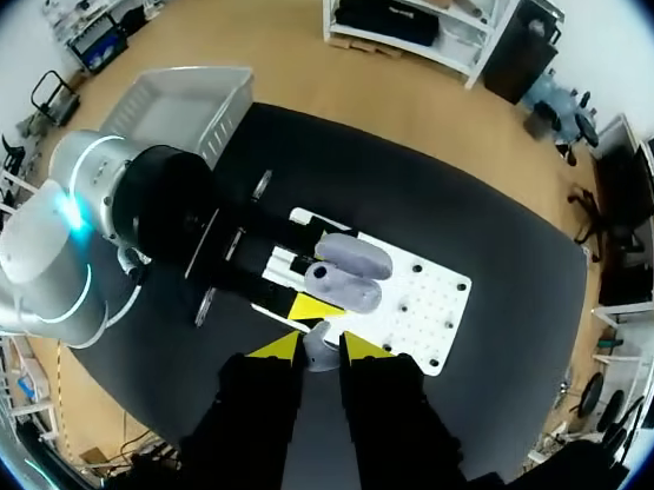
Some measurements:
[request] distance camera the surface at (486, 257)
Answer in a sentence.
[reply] It's 1.2 ft away.
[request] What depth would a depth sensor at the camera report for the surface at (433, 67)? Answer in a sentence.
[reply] The surface at (433, 67) sits about 4.6 ft away.
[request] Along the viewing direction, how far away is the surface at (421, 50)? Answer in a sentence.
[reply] That's 4.1 ft.
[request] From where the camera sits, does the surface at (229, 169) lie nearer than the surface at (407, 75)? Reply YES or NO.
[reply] YES
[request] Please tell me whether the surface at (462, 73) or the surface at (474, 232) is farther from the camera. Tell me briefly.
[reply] Farther: the surface at (462, 73)
